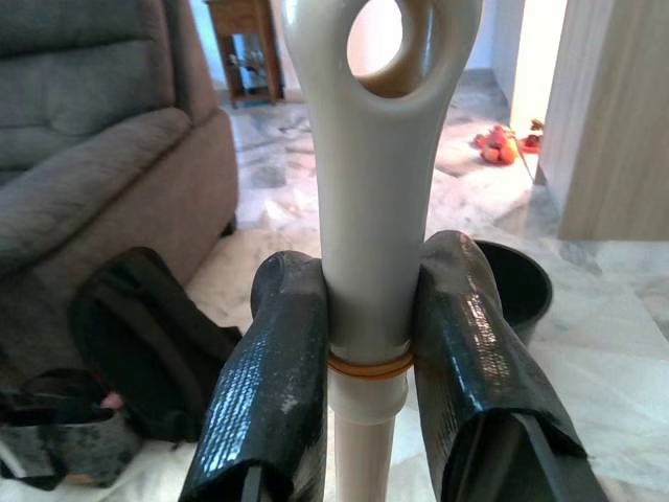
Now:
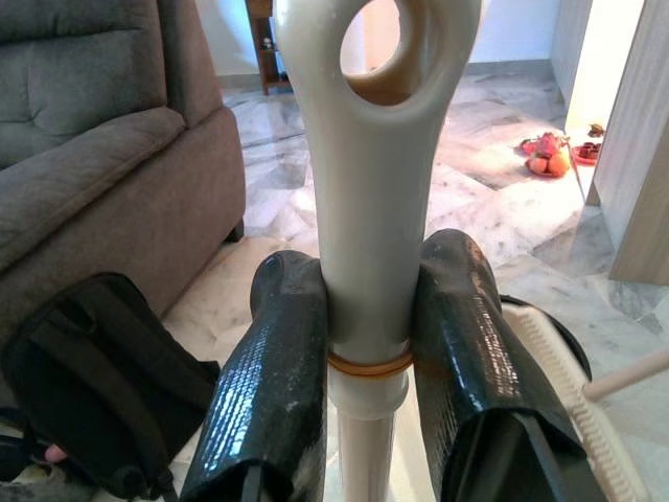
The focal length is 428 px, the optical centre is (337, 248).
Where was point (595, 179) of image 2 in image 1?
[540, 163]
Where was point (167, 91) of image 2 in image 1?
[175, 93]
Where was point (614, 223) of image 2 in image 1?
[557, 196]
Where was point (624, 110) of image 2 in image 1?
[557, 101]
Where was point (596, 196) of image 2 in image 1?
[542, 176]
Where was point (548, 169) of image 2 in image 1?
[500, 158]
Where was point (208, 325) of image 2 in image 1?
[218, 304]
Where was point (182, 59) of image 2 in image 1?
[186, 65]
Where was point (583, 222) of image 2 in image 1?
[534, 198]
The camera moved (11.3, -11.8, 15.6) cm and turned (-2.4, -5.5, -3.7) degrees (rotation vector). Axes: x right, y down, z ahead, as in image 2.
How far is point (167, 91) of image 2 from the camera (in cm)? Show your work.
In image 1: (175, 93)
Lens distortion: small
Without the rotation = (175, 93) rotated by (2.4, 5.5, 3.7) degrees = (229, 69)
Parallax in x = 229 − 167 = 62 px
Pixels from centre = 229 − 337 = -108 px
Depth = (focal length × move right − pixels from centre × move ahead) ÷ parallax = (428 × 11.3 − (-108) × 15.6) ÷ 62 = (4836.4 − (-1684.8)) ÷ 62 = 6521.2 ÷ 62 = 105.2 cm
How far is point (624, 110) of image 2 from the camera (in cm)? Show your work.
In image 1: (557, 101)
Lens distortion: small
Without the rotation = (557, 101) rotated by (2.4, 5.5, 3.7) degrees = (626, 88)
Parallax in y = 88 − 110 = -22 px
Pixels from centre = 88 − 248 = -160 px
Depth = (focal length × move down − pixels from centre × move ahead) ÷ parallax = (428 × (-11.8) − (-160) × 15.6) ÷ (-22) = (-5050.4 − (-2496)) ÷ (-22) = -2554.4 ÷ (-22) = 116.1 cm
